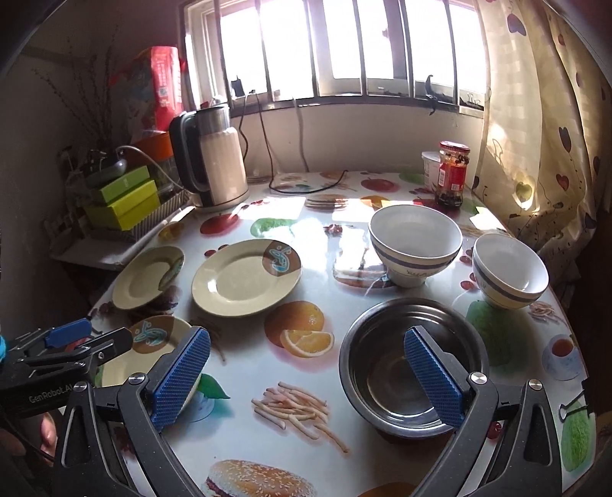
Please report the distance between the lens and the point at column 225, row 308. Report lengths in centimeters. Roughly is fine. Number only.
25

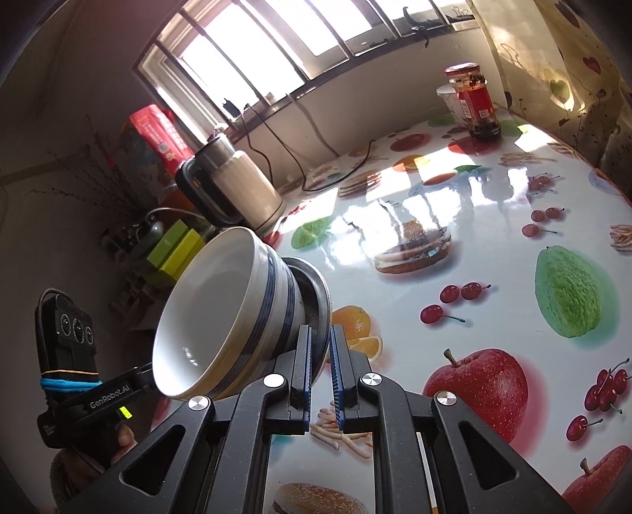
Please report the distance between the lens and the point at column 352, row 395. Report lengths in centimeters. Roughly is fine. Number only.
7

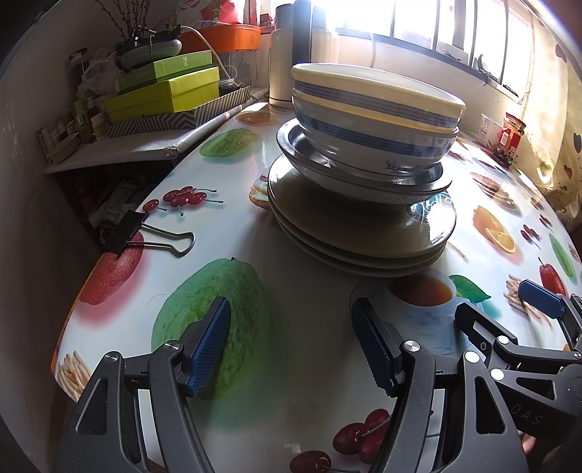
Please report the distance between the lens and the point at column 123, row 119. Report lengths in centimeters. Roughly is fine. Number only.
35

